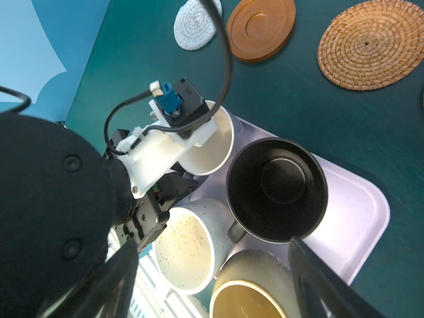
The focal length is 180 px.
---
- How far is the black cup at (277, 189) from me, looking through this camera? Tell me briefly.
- It's roughly 0.255 m from the lens.
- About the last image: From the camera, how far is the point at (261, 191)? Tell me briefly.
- Depth: 0.258 m.
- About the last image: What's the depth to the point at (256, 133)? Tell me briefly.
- Roughly 0.277 m from the viewpoint.
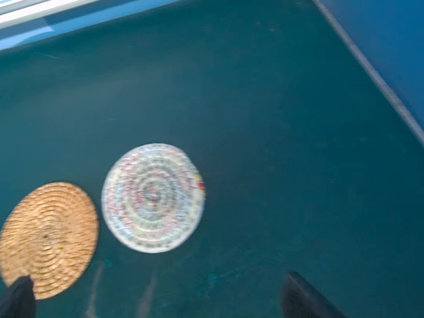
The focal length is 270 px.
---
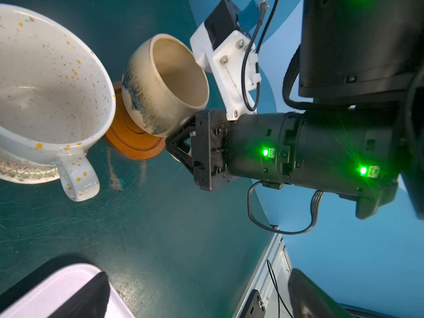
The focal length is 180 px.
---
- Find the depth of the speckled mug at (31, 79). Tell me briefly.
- Close to 0.167 m.
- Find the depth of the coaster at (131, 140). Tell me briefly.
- The coaster at (131, 140) sits about 0.250 m away.
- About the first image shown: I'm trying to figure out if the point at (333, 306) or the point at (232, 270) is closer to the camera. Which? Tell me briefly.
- That's the point at (333, 306).
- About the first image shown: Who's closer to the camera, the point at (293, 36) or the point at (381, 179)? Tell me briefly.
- The point at (381, 179) is in front.
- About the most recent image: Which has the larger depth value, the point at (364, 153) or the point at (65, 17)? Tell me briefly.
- Looks like the point at (65, 17).
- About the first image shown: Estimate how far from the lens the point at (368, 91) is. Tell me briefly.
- I'd say 0.220 m.
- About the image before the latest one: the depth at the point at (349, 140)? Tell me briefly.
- The depth is 0.309 m.
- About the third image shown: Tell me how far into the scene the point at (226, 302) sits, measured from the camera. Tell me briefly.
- It's roughly 0.339 m from the lens.
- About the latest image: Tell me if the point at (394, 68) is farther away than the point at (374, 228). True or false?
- False
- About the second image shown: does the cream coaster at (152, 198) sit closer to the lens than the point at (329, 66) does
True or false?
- True
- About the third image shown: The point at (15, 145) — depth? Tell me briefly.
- The camera is 0.106 m from the point at (15, 145).
